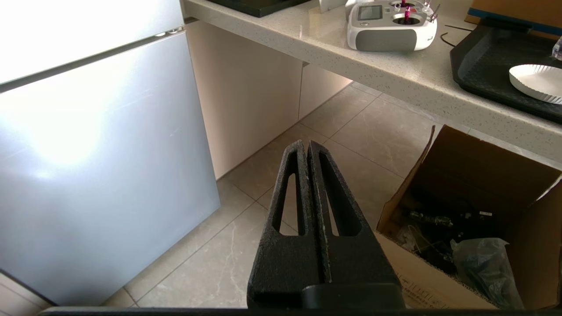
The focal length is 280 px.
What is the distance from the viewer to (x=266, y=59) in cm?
114.3

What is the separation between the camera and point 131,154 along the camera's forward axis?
77.1cm

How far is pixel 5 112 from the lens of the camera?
51.3cm

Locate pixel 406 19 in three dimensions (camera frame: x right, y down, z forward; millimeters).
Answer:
(222, -250, 502)

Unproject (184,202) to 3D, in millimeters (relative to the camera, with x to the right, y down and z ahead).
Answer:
(-361, 158, 1040)

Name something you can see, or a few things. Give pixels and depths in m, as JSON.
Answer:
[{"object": "black tray", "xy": [482, 65], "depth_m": 0.497}]

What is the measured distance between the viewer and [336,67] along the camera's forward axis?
1.747ft

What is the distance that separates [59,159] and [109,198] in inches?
7.43

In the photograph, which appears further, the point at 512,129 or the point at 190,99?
the point at 190,99

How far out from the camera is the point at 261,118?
1318mm

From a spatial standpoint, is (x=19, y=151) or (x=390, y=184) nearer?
(x=19, y=151)

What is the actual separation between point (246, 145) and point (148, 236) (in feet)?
1.870

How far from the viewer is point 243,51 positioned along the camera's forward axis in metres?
1.022

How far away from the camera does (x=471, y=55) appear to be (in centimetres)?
48.5

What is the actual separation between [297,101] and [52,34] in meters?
1.118

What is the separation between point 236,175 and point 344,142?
25.83 inches

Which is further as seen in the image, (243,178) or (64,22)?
(243,178)

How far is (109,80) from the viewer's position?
635 millimetres
